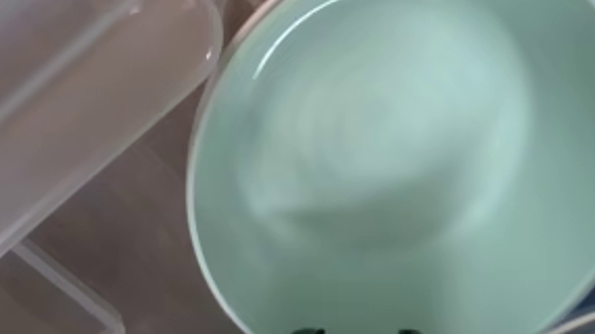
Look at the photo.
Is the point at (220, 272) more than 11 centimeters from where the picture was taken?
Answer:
yep
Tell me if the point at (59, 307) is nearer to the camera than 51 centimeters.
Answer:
yep
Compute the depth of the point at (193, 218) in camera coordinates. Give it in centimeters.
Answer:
Close to 15.8 centimeters.
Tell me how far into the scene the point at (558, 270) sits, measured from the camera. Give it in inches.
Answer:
I'd say 7.5 inches.
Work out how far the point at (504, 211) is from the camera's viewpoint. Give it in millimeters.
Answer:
That's 213 millimeters.
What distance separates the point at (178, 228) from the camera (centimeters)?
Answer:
Around 23.0 centimeters.
